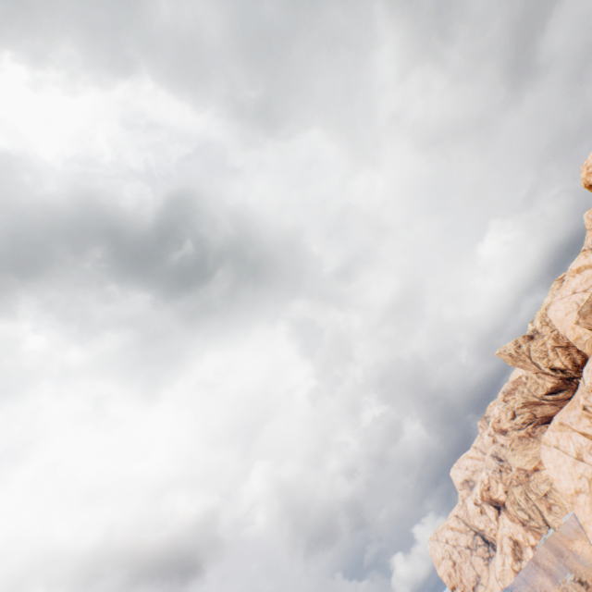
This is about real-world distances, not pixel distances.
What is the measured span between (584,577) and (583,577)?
54cm

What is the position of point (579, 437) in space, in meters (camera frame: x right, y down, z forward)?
(35.65, 17.85, 37.22)

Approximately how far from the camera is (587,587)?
60062 millimetres

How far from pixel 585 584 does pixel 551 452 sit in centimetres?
4980

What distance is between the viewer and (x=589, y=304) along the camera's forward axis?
33.1 m

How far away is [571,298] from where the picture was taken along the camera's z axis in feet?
143

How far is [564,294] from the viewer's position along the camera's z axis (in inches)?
1781

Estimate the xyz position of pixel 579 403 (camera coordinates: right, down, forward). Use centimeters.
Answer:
(3394, 1290, 3544)

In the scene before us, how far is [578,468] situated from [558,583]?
2711 inches

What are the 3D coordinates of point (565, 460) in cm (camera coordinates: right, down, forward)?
(3584, 2182, 3934)

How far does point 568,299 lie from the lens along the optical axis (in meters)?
43.8

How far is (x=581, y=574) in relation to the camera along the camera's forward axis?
66438 mm

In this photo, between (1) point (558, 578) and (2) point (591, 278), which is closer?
(2) point (591, 278)

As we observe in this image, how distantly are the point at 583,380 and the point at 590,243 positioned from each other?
20892 mm

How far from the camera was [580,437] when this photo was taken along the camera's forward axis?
3709 centimetres

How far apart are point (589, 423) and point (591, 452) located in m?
4.87

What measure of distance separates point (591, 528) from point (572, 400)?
15.0 metres

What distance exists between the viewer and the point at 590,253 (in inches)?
1650

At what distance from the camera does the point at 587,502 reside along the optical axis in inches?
1454
